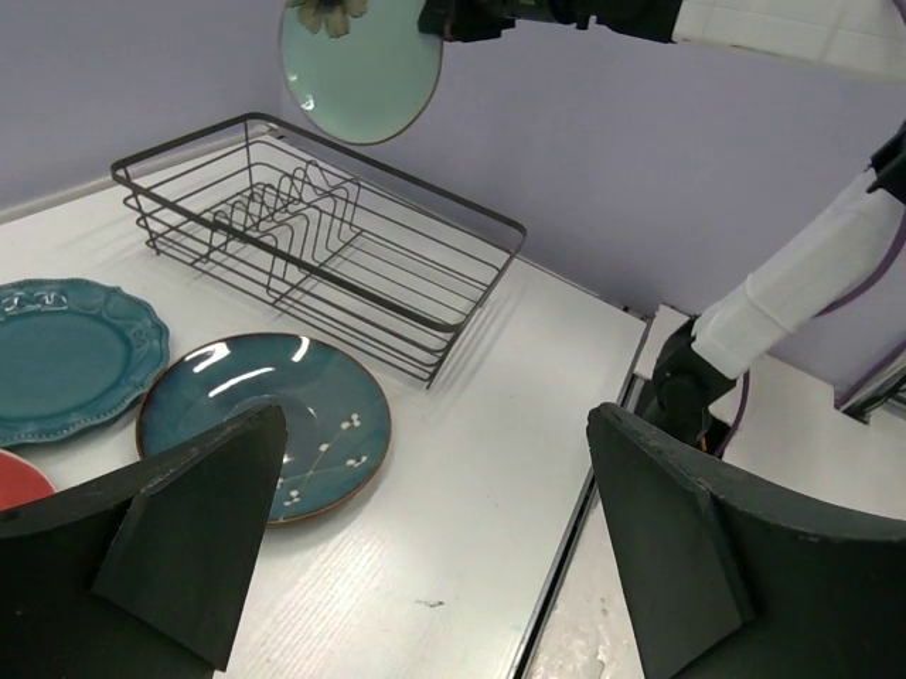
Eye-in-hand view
Q: How big is the sideways gap from the hand to the red plate seen at <23, 484>, and which way? Use a full sentence.
A: I need to move sideways to line up with the red plate seen at <23, 484>, and the move is 30.7 cm left.
Q: What's the fingertip-to-target distance if the target is the dark teal plate seen at <334, 406>? Use a full sentence.
A: The distance from the fingertips to the dark teal plate seen at <334, 406> is 40.0 cm.
Q: Along the gripper's forward direction, how far do the fingertips have left to the red plate seen at <23, 484>? Use a full sentence.
A: The approach depth from the fingertips to the red plate seen at <23, 484> is about 9.2 cm.
